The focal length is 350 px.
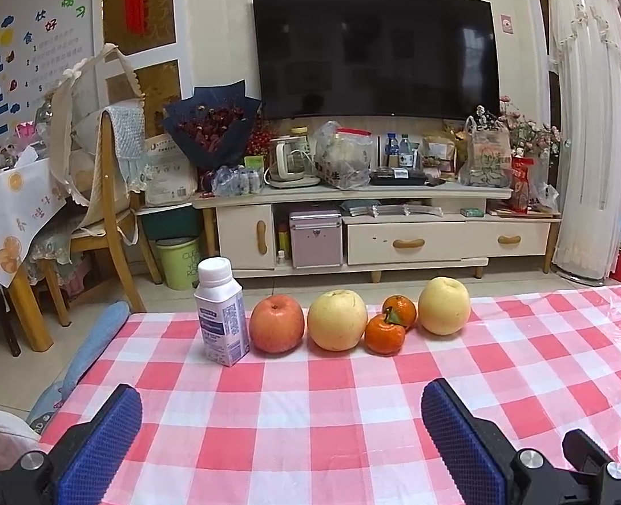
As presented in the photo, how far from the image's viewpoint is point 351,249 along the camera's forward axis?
1512 millimetres

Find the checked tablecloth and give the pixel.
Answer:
(286,463)

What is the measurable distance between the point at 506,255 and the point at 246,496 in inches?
66.69

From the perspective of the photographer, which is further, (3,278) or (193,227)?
(193,227)

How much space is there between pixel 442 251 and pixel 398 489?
140.7 centimetres

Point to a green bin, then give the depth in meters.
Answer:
[178, 260], 1.567 meters

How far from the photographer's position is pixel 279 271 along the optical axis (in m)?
1.536

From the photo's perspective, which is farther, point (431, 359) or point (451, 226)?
point (451, 226)

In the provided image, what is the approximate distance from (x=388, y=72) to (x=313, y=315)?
4.845 ft

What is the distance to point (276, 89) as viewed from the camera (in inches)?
60.29

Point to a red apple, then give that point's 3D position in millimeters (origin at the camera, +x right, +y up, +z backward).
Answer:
(278, 323), at (-40, -89, -435)

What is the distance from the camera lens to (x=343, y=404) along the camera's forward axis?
0.361 metres

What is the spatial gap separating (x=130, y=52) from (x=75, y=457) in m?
1.958

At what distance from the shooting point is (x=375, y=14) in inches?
54.97

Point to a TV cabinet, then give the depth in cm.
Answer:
(372, 223), 148.1 cm

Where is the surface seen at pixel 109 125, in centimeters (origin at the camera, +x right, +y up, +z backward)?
(-73.5, 49.7, -109.5)

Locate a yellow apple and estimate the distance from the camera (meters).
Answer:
[338,319], 0.430 meters

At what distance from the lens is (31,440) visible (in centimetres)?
27.3

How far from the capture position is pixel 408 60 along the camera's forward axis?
1485mm

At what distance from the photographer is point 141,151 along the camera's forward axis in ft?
4.512

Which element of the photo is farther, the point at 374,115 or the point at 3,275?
the point at 374,115

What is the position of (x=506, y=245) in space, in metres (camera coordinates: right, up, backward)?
(0.972, 0.056, -1.543)

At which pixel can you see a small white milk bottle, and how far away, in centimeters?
(222, 315), 40.0 centimeters
